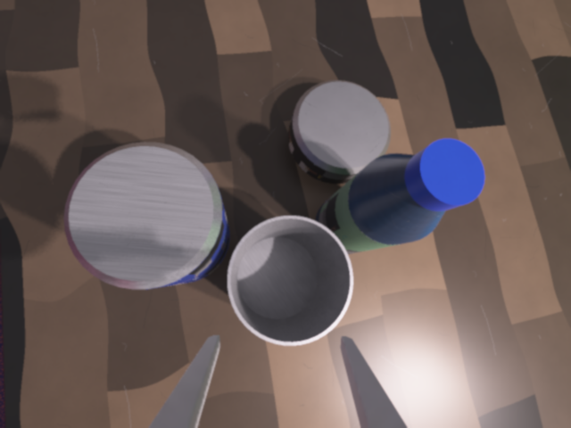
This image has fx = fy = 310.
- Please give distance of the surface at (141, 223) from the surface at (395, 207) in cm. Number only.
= 12
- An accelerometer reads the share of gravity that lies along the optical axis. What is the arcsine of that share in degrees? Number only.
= 77
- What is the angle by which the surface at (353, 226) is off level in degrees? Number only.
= 90
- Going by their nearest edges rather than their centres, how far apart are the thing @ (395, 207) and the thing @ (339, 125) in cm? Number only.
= 1
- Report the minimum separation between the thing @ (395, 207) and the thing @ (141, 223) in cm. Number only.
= 7
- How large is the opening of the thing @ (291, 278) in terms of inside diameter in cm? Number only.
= 7
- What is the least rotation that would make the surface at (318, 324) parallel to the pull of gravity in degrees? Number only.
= 2
